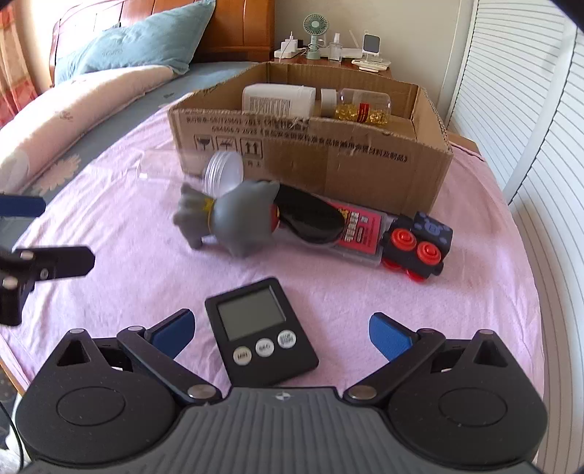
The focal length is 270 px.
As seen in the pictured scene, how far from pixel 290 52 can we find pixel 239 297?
1.084 metres

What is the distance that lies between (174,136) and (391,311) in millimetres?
245

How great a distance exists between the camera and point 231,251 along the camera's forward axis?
188 millimetres

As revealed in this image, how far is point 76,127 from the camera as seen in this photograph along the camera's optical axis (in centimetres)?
51.3

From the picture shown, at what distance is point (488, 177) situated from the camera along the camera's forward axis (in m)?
0.293

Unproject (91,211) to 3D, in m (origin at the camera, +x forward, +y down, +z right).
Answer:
(0.247, -0.043, -0.213)

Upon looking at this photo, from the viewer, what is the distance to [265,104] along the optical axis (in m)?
0.290

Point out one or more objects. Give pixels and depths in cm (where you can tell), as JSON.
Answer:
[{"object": "white bottle", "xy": [279, 100], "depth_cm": 28.5}, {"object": "clear jar", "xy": [215, 170]}, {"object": "black digital timer", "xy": [261, 332], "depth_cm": 15.9}, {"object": "grey toy", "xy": [230, 219], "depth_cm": 18.1}, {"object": "red packet", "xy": [360, 230], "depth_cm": 21.1}, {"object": "clear capsule bottle", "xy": [361, 107]}]

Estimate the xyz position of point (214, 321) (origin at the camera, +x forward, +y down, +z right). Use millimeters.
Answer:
(163, 45, -43)

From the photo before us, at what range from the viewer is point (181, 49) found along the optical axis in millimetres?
787

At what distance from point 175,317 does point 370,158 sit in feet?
0.574

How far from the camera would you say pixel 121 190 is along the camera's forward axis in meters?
0.267

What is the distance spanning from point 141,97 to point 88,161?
39.1 cm

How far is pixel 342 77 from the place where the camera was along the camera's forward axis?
1.156 ft

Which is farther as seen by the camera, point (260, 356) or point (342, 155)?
point (342, 155)

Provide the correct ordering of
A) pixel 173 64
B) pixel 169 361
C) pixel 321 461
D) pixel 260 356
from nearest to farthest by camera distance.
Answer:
1. pixel 321 461
2. pixel 169 361
3. pixel 260 356
4. pixel 173 64

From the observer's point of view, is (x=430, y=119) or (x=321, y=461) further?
(x=430, y=119)

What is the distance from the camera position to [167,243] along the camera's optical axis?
216mm
